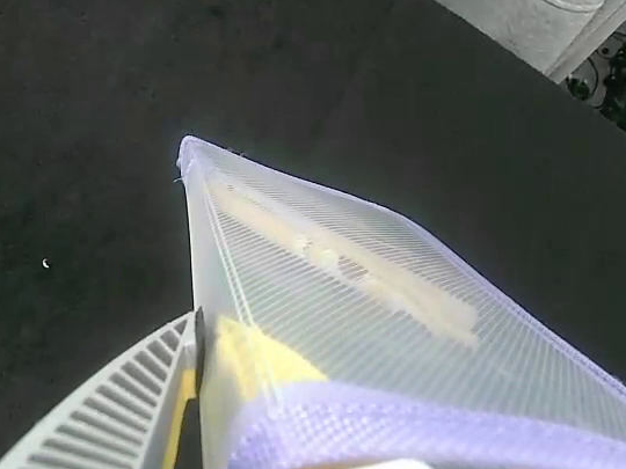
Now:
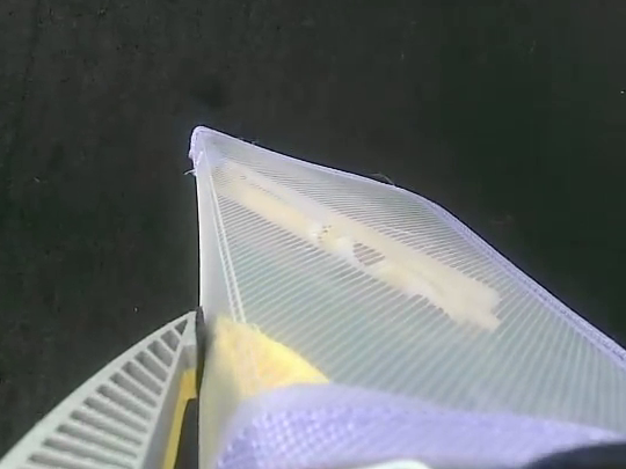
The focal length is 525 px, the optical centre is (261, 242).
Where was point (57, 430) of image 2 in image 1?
on the gripper
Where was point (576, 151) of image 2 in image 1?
out of view
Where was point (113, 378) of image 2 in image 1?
on the gripper
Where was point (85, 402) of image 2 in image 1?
on the gripper
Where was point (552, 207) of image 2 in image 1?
out of view
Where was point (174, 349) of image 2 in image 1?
on the gripper
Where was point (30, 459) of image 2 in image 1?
on the gripper
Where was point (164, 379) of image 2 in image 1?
on the gripper
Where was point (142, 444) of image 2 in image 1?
on the gripper
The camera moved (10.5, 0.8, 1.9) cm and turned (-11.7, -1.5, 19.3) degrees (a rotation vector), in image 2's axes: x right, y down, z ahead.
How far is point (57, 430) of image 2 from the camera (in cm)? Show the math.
Same point in image 1: it moves with the camera, so can't triangulate
Depth by eye ≈ 9.0 cm
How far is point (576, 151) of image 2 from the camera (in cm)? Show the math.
Same point in image 1: out of view, so can't triangulate
Depth by eye ≈ 29.6 cm
